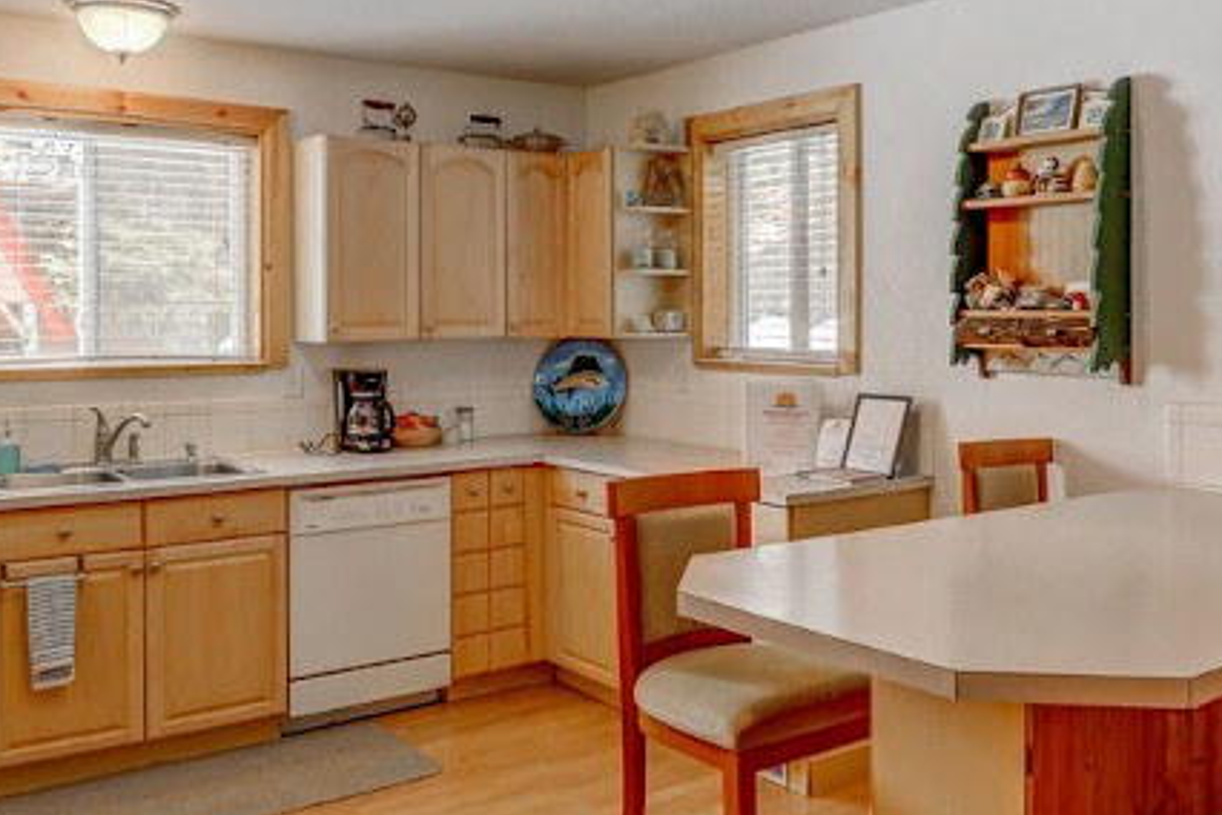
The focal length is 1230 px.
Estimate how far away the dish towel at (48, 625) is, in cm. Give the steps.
Edge pixels: (52, 573), (52, 689)
Physical size ≈ 35.0 cm
Size in pixels = 689 − 573 = 116 px
Distance = focal length × physical size / size in pixels = 1230 × 35.0 / 116 = 371.1 cm
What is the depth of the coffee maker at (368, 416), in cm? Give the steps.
Edge pixels: (364, 369), (364, 452)
Physical size ≈ 33.3 cm
Size in pixels = 452 − 369 = 83 px
Distance = focal length × physical size / size in pixels = 1230 × 33.3 / 83 = 493.5 cm
